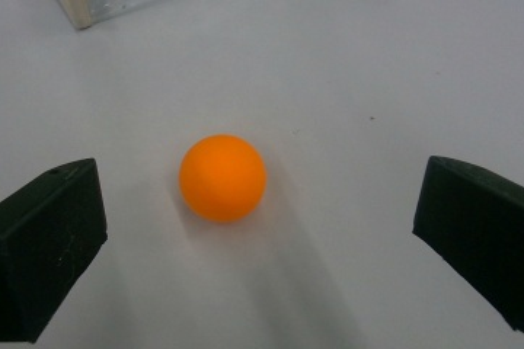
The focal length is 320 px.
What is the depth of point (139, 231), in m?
0.158
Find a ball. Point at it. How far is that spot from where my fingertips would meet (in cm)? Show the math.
Where the fingertips would meet: pixel (261, 192), depth ≈ 11.2 cm
Ball: pixel (221, 178), depth ≈ 13.5 cm
Forward = object depth − fingertip depth = 13.5 − 11.2 = 2.3 cm
Right of the fingertips ≈ -1.5 cm
Down from the fingertips ≈ -0.5 cm
Straight-line distance = √(forward² + right² + down²) = √(2.3² + (-1.5)² + (-0.5)²) = 2.8 cm
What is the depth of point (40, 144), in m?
0.176
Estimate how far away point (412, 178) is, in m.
0.172
